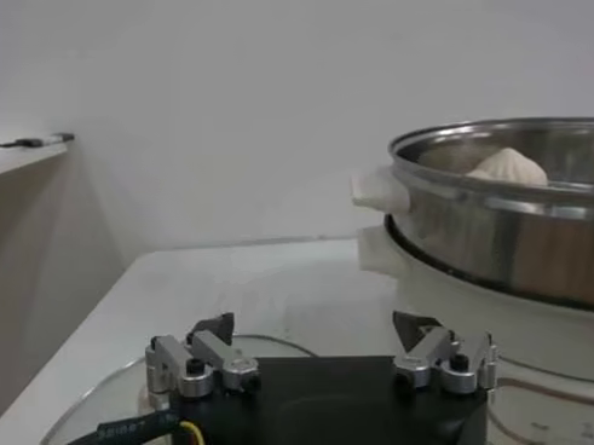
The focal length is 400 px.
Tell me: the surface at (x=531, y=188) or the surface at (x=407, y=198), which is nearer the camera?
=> the surface at (x=531, y=188)
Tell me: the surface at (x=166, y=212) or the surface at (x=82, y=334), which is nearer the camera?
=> the surface at (x=82, y=334)
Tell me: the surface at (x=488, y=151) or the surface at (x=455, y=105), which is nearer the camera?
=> the surface at (x=488, y=151)
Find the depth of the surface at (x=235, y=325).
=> 19.5 in
